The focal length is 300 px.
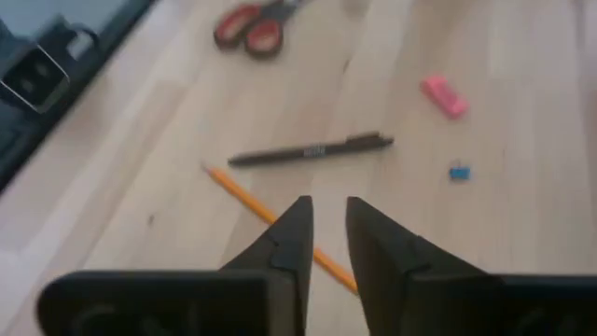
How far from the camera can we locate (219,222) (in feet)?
0.771

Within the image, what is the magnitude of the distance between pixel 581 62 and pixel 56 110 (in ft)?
1.738

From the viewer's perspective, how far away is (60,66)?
0.270 m

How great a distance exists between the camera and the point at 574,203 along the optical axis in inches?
10.08

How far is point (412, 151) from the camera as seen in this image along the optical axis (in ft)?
0.888

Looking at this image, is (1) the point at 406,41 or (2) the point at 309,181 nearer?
(2) the point at 309,181

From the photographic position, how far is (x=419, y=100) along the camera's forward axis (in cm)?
29.6

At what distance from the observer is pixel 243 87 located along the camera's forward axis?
0.963ft

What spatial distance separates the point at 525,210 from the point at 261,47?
28.4cm

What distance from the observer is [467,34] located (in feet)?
1.118

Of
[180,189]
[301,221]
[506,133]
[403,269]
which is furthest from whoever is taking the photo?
[506,133]

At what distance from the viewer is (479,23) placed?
350mm

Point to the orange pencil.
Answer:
(270, 219)

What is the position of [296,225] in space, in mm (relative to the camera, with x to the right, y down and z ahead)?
(0, 16, 81)

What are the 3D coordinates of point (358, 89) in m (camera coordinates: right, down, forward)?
(0.060, -0.076, 0.299)

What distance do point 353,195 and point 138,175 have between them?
0.582 ft

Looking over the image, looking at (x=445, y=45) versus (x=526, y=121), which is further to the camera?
(x=445, y=45)

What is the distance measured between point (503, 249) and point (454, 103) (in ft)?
0.453
